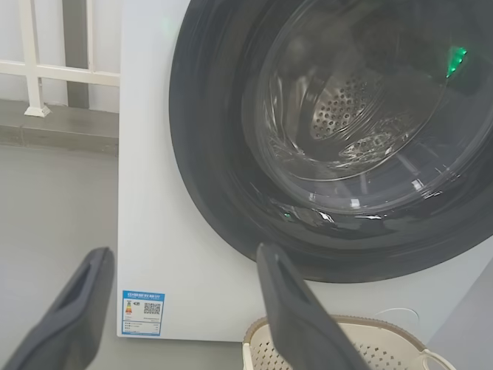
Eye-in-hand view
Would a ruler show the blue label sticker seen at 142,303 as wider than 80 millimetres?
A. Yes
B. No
B
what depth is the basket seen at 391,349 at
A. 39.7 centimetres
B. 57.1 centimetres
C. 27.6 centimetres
B
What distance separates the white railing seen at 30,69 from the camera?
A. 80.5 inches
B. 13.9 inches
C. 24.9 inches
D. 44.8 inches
D
